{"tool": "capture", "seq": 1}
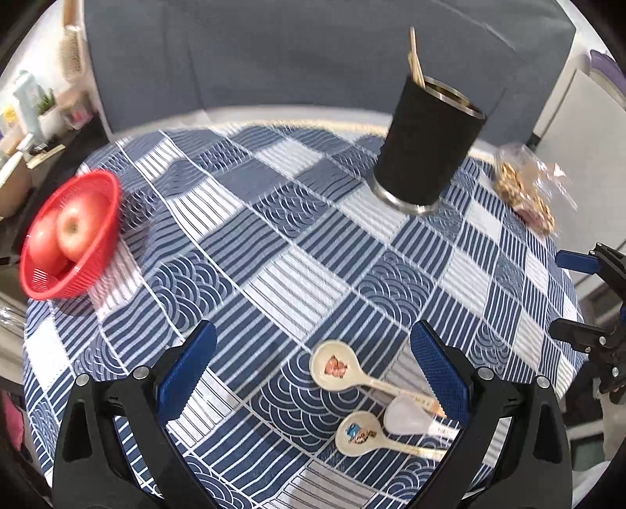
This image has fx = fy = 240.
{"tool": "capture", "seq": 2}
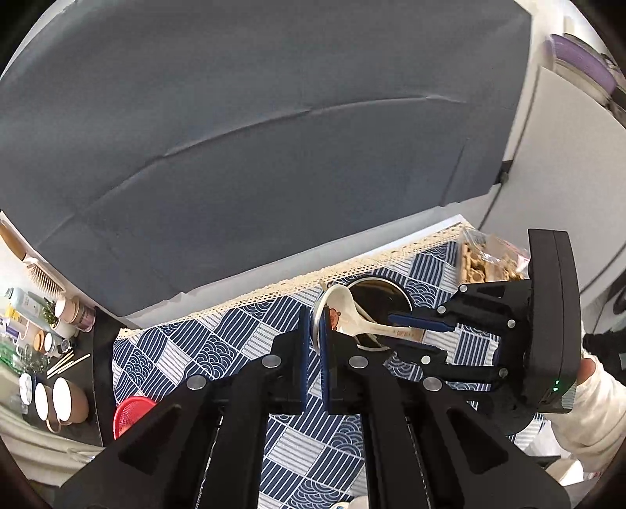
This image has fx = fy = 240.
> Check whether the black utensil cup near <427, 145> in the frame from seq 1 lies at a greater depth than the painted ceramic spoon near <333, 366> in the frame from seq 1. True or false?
true
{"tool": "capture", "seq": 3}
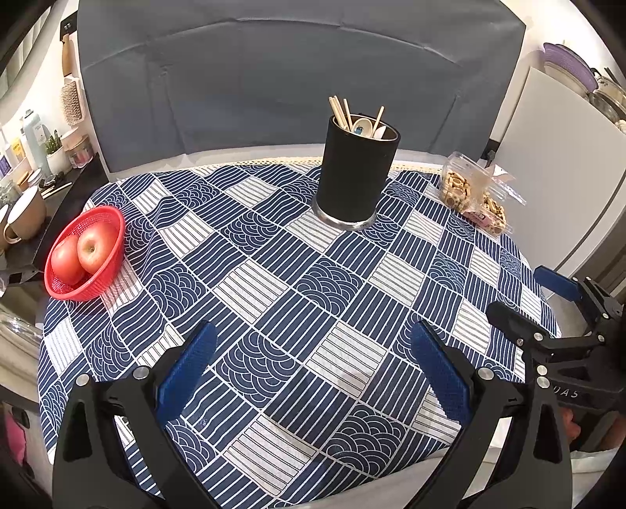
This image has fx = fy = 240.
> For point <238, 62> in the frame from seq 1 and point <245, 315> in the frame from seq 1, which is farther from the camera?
point <238, 62> in the frame from seq 1
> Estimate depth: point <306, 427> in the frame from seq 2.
33.1 cm
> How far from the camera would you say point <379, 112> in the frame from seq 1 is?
45.1 cm
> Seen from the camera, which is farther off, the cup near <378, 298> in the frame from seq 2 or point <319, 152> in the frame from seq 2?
point <319, 152> in the frame from seq 2
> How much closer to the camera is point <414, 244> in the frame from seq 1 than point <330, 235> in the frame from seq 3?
10.6 cm
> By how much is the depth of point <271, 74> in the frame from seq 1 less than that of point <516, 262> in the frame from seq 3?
5.7 cm
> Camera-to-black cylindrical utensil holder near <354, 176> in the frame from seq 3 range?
32.5 cm
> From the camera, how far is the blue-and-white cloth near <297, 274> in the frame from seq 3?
33.1 cm
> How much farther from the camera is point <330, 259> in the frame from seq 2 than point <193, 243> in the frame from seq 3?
19.7 cm
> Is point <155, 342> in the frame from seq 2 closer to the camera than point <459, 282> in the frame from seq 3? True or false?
false
